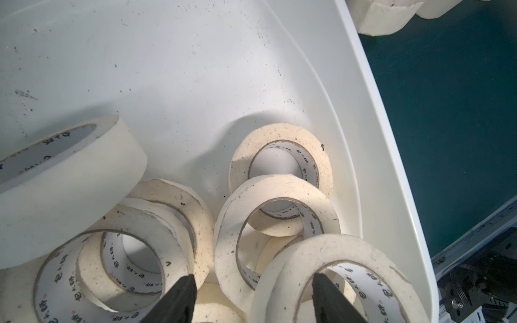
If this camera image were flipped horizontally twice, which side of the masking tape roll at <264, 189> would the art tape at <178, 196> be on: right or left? Left
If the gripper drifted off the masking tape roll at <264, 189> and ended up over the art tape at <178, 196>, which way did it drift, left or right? Left
